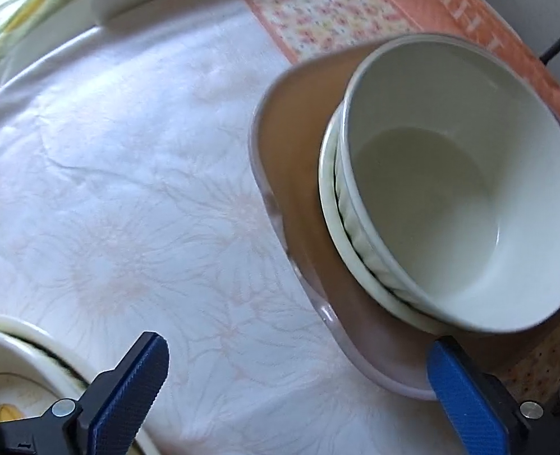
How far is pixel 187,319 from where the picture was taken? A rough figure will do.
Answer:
Roughly 7 in
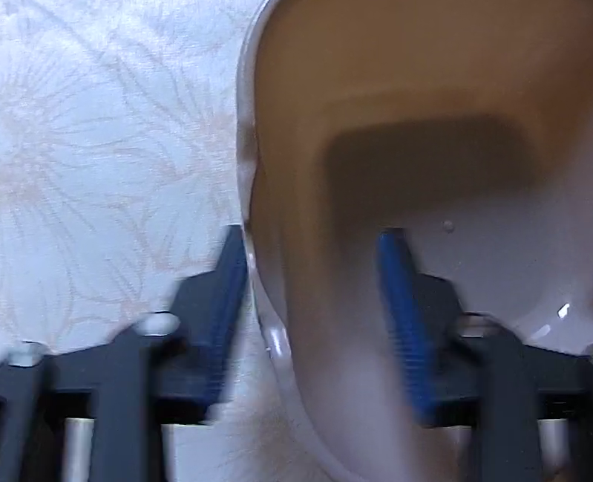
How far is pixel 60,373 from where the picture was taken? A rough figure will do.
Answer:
Roughly 3 in
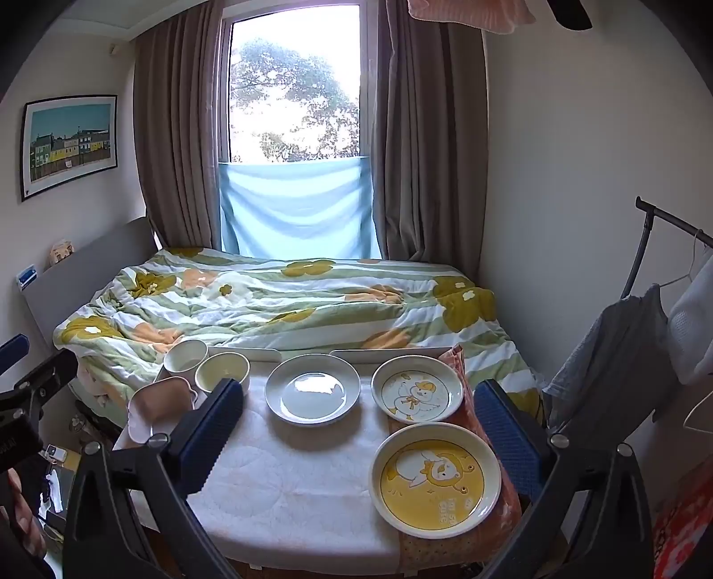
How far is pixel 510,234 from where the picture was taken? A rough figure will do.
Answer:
Roughly 46 in
